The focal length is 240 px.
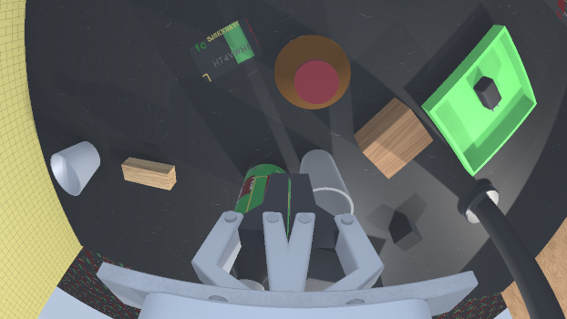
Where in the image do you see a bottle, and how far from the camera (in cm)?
(312, 73), 15.0 cm

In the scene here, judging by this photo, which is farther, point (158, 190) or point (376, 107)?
point (158, 190)

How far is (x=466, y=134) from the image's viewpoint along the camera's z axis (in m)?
0.304

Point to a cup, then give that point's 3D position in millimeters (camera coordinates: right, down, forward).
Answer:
(326, 180), at (47, 22, 255)

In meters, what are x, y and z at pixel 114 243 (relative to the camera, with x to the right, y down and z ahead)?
(-0.453, 0.225, 0.503)

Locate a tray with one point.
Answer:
(468, 108)

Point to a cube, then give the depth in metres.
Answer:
(405, 233), 0.365 metres

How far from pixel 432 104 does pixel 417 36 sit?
9.2 centimetres

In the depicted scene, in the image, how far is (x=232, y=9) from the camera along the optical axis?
0.820 feet

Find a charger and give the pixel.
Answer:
(488, 93)

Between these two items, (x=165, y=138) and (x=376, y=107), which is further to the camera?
(x=165, y=138)

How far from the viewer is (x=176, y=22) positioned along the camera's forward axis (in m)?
0.257

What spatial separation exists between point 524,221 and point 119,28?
981 millimetres

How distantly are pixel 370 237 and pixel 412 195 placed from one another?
0.116 m

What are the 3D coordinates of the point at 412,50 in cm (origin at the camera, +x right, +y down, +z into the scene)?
(16.8, -14.2, 25.9)

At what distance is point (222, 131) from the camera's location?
0.332 metres

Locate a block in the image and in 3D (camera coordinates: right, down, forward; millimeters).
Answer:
(393, 138), at (132, -26, 267)

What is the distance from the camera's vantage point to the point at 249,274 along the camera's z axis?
0.202m

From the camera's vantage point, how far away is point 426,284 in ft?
0.173

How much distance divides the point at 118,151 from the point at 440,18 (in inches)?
21.52

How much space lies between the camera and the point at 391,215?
0.393 metres

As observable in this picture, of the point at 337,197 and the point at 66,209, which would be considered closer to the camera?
the point at 337,197

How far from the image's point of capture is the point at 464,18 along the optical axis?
22.4 cm
